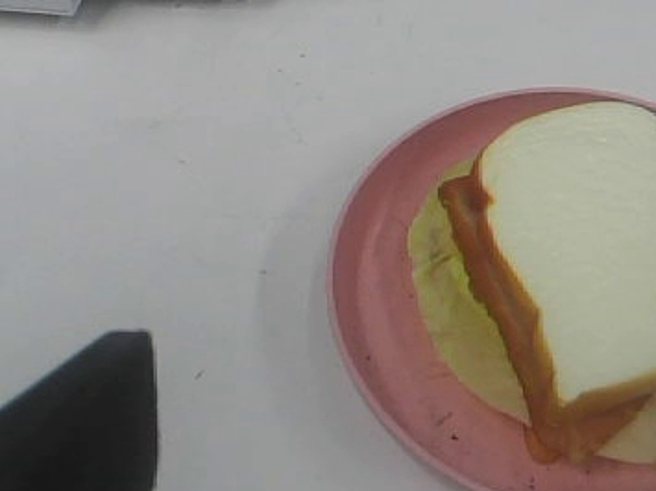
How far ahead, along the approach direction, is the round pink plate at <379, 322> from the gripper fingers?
Estimated 9.5 inches.

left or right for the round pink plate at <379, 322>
Left.

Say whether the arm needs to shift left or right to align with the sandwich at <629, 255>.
The answer is right.

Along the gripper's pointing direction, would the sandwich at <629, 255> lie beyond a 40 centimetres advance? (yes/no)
No.

